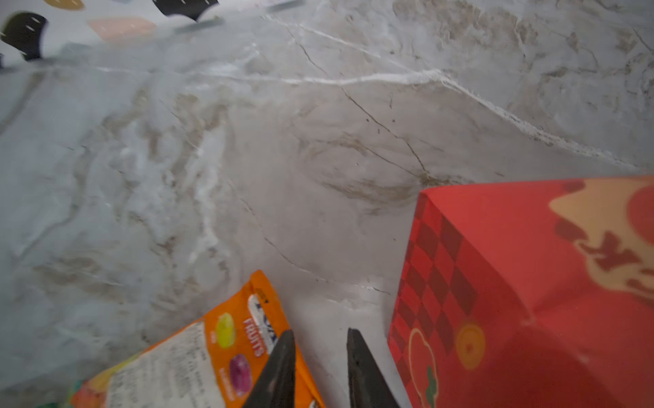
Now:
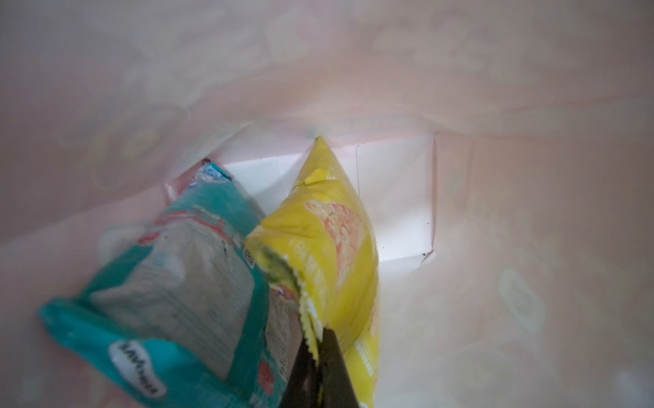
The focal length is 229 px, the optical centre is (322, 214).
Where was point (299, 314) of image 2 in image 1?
moved
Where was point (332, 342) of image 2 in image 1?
on the gripper
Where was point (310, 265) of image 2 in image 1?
moved
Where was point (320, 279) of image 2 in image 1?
moved
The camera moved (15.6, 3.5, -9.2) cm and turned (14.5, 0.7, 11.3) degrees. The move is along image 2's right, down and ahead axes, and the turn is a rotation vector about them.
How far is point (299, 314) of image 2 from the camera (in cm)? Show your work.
Match in image 1: it moved, so can't triangulate
Estimated depth ≈ 8.6 cm
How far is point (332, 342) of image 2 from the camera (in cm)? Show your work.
Match in image 1: it moves with the camera, so can't triangulate
Estimated depth ≈ 8.4 cm
